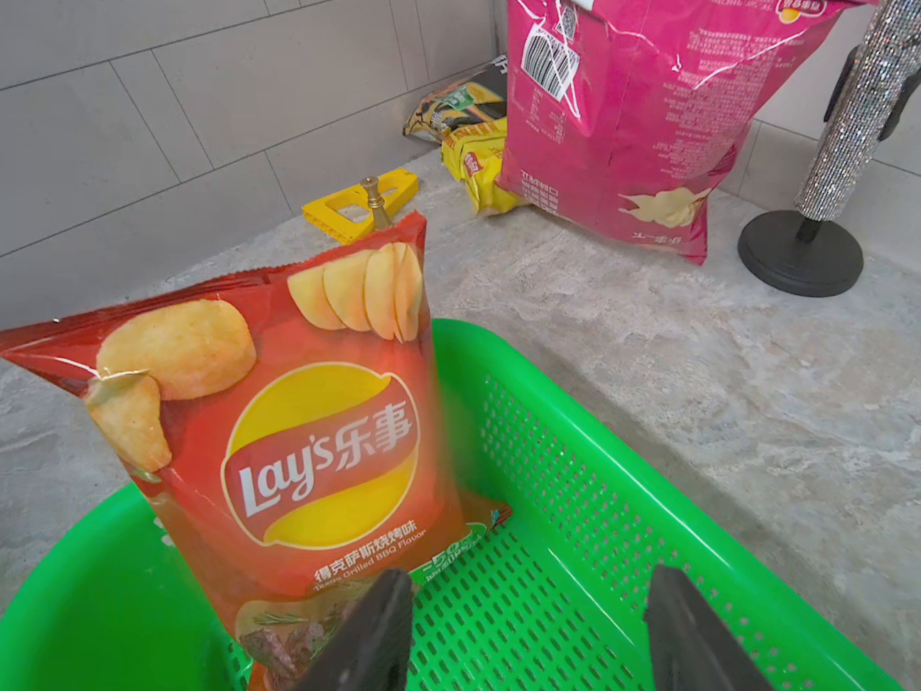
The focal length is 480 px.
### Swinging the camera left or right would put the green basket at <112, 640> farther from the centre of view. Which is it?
right

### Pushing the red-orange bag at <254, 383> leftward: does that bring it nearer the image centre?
no

